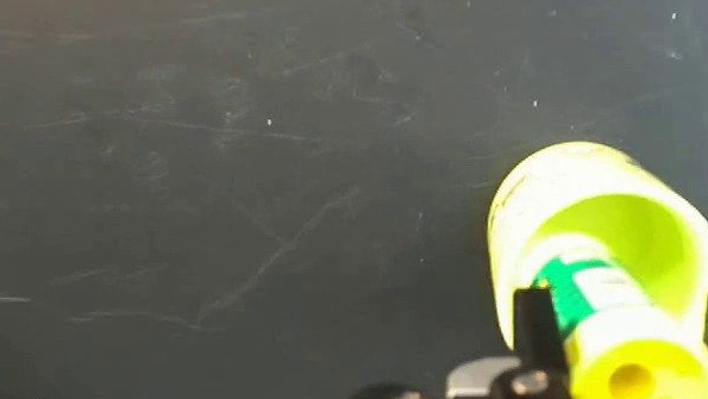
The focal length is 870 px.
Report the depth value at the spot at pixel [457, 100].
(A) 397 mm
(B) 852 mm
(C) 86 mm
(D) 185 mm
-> (A) 397 mm
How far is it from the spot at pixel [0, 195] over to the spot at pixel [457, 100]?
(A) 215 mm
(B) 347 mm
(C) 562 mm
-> (A) 215 mm
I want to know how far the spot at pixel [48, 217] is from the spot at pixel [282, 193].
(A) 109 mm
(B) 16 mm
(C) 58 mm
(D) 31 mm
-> (A) 109 mm
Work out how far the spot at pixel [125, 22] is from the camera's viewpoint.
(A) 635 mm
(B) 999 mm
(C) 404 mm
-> (C) 404 mm
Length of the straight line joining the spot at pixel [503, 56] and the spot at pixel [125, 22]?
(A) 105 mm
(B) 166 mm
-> (B) 166 mm
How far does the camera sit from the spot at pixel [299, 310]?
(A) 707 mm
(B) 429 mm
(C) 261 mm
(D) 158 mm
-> (B) 429 mm
